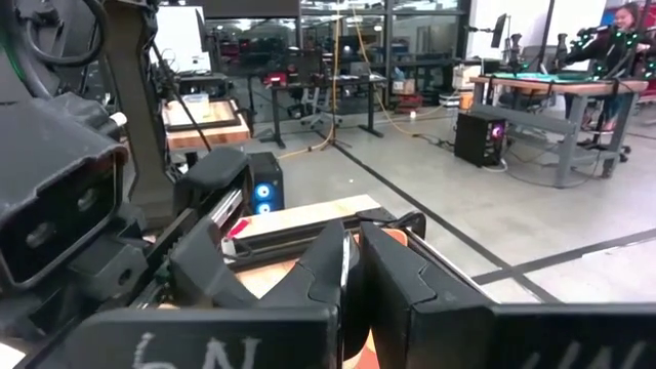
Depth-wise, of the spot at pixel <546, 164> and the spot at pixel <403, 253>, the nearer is the spot at pixel <403, 253>.
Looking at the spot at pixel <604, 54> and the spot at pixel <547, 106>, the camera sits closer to the spot at pixel <604, 54>.
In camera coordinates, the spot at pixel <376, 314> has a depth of 8.3 cm.
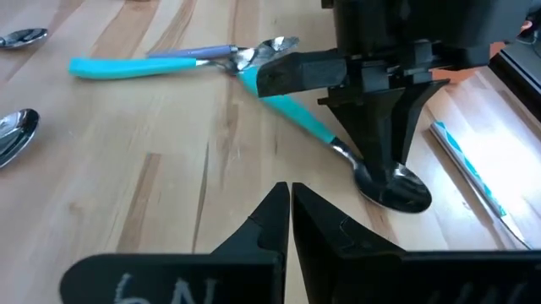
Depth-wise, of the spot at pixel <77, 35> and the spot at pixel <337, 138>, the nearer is the spot at pixel <337, 138>.
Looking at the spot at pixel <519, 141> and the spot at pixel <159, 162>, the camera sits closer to the spot at pixel <159, 162>.
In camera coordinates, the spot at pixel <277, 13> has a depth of 39.3 cm.
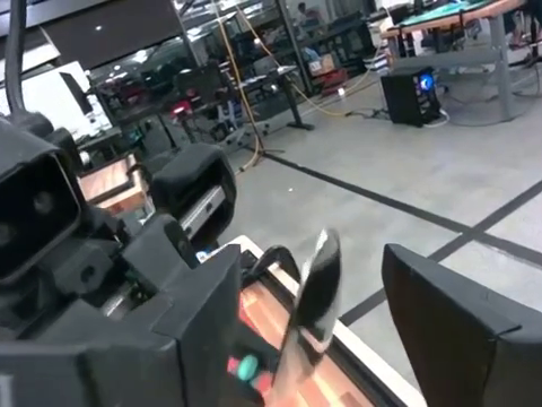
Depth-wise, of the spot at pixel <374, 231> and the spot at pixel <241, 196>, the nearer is the spot at pixel <374, 231>.
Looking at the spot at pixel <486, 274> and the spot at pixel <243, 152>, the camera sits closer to the spot at pixel <486, 274>.
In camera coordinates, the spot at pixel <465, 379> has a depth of 6.8 cm.
